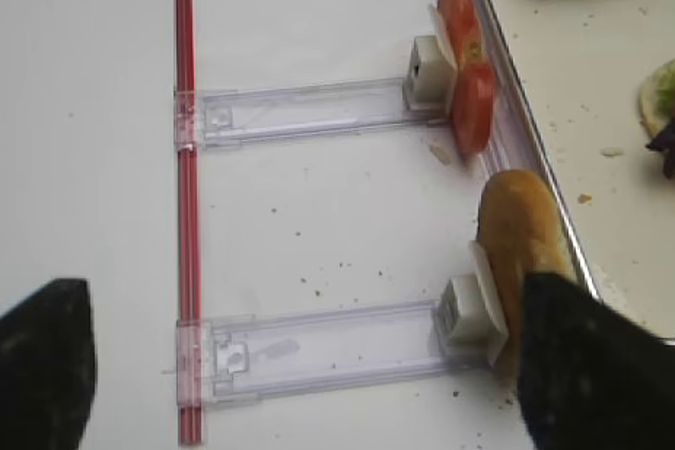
<question>You're trying to reach the tomato slice @ x=473, y=99. Move left or right?
A) right
B) left</question>
<answer>A</answer>
<question>how far till the fingertips are even with the tomato slice @ x=473, y=99
A) 15.9 inches
B) 3.0 inches
C) 9.2 inches
D) 5.3 inches</question>
<answer>C</answer>
